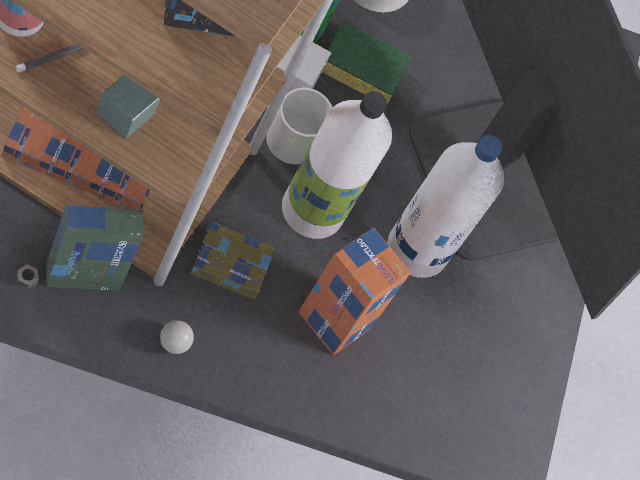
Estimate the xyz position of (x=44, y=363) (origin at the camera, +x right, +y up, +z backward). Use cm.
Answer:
(-42.9, -19.2, -339.8)

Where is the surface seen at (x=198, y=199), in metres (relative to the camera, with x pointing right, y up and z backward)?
(-0.145, 0.048, -2.600)

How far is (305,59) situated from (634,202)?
0.541 meters

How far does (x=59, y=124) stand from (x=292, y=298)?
419mm

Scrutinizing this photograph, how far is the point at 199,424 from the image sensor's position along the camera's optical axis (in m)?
3.420

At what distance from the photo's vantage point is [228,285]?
9.338 ft

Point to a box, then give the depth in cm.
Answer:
(232, 260), 284.7 cm

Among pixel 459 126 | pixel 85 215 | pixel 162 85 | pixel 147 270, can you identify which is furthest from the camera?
pixel 459 126

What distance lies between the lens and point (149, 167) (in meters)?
2.659

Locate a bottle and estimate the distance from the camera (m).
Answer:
[448, 206], 2.748 m

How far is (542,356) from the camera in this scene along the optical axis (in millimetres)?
2930

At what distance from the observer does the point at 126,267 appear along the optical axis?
274.9cm

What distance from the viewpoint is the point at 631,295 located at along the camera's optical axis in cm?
370.8

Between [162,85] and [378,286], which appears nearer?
[162,85]

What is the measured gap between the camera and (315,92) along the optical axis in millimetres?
2915

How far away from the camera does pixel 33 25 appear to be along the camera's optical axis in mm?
2673

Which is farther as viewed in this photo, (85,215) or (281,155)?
(281,155)

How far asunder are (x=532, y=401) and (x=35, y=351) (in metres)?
0.660

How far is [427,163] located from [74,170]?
0.497 meters
